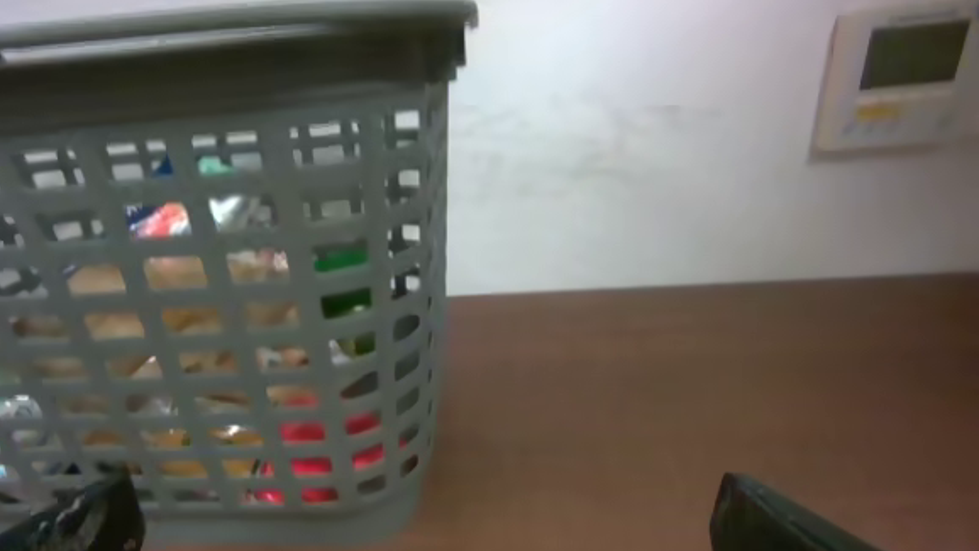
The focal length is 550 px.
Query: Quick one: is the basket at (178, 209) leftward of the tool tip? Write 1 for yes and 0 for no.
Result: 1
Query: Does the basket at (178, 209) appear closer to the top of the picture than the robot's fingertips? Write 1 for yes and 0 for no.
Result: 1.
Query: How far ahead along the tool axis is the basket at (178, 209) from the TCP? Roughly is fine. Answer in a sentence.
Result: The forward offset of the basket at (178, 209) from the gripper's fingertips along the gripper's axis is 0.15 meters.
